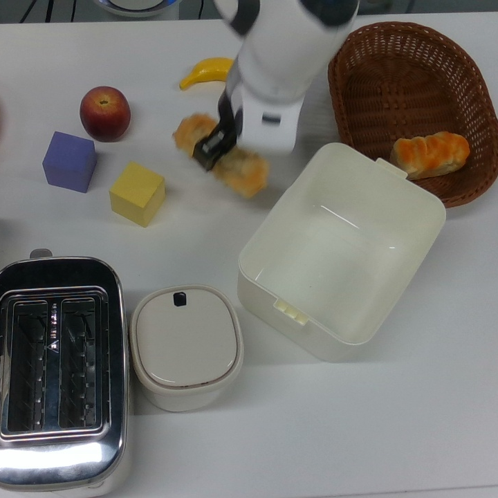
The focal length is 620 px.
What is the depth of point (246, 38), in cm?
64.3
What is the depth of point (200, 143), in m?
0.771
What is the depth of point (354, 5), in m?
0.565
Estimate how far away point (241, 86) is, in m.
0.669
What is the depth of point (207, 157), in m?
0.774
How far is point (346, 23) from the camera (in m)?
0.567
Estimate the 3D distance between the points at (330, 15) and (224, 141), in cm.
24.6
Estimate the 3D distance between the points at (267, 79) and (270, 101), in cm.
3.0
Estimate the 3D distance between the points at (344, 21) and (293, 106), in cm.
12.8
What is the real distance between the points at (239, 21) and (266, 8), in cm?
4.4
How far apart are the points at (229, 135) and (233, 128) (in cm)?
2.1
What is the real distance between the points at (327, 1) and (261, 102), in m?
0.140
